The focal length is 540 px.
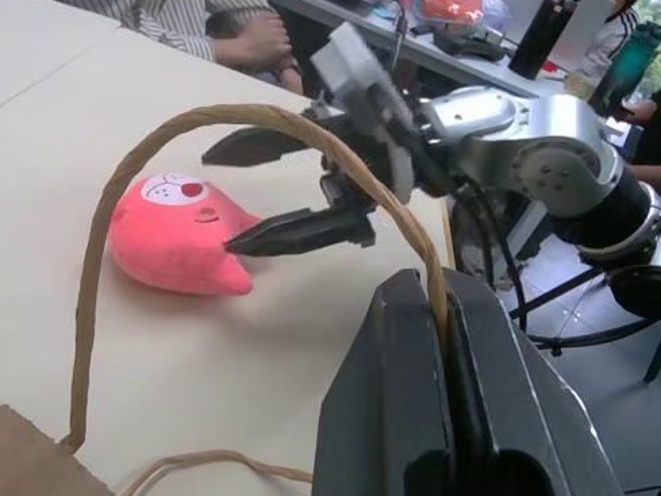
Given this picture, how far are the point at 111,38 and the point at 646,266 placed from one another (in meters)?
0.64

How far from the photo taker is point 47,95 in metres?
0.51

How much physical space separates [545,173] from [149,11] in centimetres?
98.7

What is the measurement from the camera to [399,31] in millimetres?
1004

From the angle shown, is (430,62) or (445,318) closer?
(445,318)

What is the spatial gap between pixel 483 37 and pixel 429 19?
11.6 centimetres

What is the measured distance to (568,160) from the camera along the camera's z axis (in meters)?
0.33

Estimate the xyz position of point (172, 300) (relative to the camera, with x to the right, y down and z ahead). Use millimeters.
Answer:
(-106, 35, 359)

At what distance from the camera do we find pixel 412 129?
0.32 m

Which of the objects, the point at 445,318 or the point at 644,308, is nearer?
the point at 445,318

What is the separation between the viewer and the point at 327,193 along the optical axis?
348 millimetres

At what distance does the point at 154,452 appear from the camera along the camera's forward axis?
10.89 inches

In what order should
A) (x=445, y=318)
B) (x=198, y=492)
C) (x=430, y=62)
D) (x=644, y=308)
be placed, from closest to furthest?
(x=445, y=318) → (x=198, y=492) → (x=644, y=308) → (x=430, y=62)

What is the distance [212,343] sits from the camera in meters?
0.34

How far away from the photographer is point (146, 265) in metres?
0.32

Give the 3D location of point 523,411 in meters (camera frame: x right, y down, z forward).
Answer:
(0.022, 0.019, 0.060)

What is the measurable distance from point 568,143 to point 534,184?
0.04 metres

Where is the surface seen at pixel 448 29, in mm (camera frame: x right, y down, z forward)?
(229, -433, 1036)

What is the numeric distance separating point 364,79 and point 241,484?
22.8 cm

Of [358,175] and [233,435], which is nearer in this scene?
[358,175]

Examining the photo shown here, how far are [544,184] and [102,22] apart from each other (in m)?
0.60

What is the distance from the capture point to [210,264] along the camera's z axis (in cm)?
33.8

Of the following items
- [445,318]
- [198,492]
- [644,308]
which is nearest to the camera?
[445,318]
